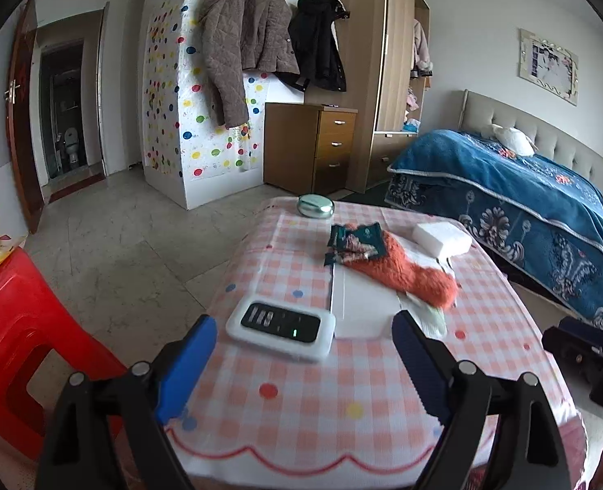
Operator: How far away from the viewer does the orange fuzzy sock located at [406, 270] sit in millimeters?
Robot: About 291 millimetres.
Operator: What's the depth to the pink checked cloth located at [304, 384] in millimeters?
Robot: About 186 millimetres.
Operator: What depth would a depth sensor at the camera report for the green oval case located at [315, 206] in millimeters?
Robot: About 436 millimetres.
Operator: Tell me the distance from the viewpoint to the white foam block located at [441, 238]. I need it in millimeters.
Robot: About 356 millimetres.
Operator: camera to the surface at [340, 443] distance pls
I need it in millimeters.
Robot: About 142 millimetres.
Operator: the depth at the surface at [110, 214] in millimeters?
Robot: About 1343 millimetres.
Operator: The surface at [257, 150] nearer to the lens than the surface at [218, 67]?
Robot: No.
